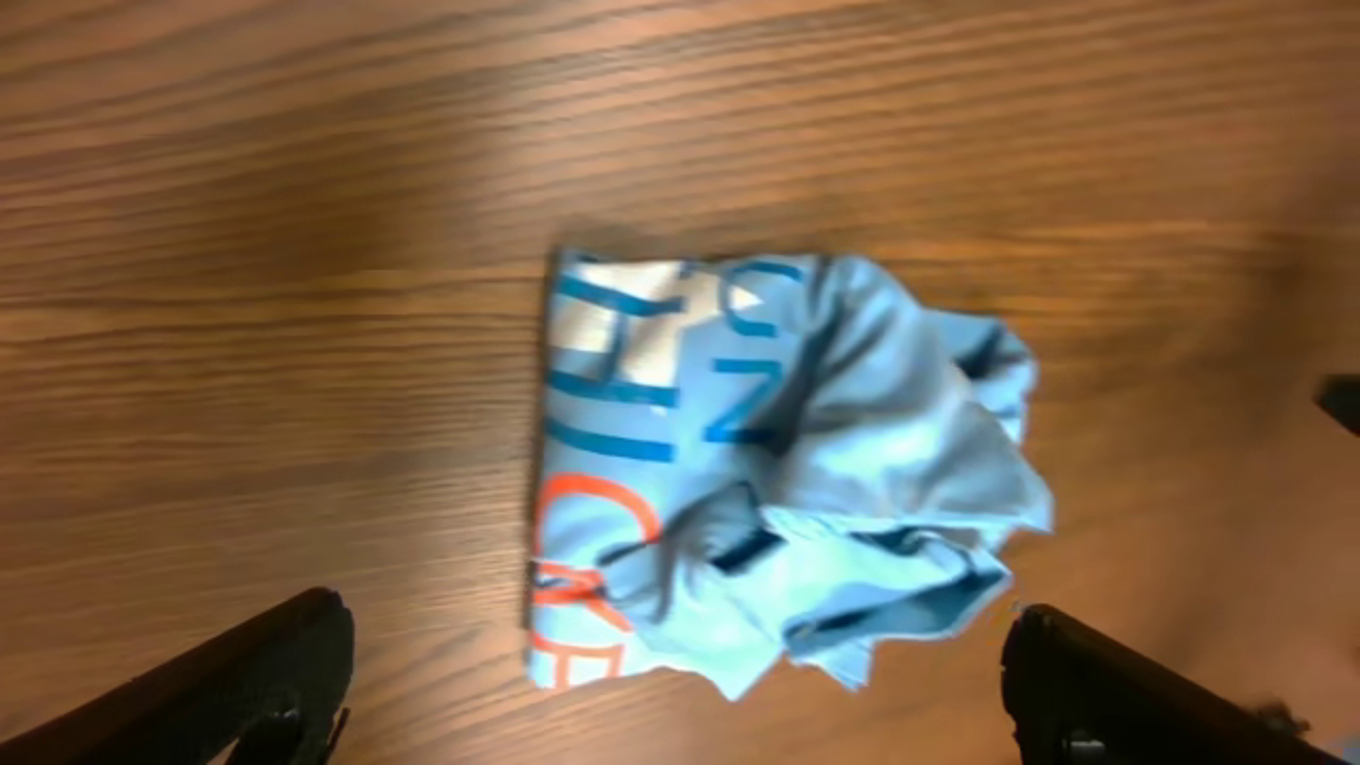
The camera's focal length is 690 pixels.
Looking at the cloth at (791, 487), how wide is it? (in cm) Roughly is fine. Say it as you would aloud. Nineteen centimetres.
